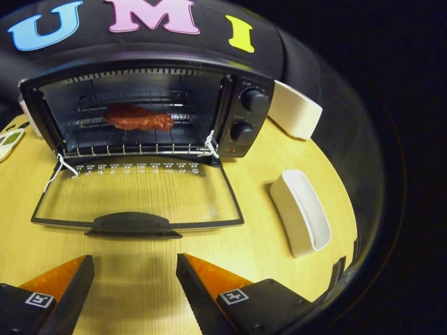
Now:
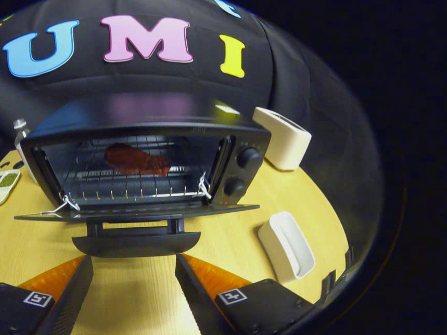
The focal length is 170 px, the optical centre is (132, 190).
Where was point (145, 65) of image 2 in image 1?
[152, 35]
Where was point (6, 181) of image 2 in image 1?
[9, 140]
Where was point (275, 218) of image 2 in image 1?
[288, 174]
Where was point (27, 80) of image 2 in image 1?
[33, 53]
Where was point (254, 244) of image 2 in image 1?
[265, 203]
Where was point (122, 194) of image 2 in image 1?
[123, 139]
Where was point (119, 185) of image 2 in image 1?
[120, 133]
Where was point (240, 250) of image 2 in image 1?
[250, 206]
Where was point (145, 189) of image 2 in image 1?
[147, 135]
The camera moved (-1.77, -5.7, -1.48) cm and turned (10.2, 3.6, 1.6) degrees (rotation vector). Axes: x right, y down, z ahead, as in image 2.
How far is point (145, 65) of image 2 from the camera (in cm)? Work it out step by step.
In image 1: (152, 35)
Lens distortion: too large to triangulate
Depth by eye ≈ 47.9 cm
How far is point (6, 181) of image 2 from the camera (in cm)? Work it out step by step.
In image 1: (9, 140)
Lens distortion: too large to triangulate
Depth by eye ≈ 39.0 cm
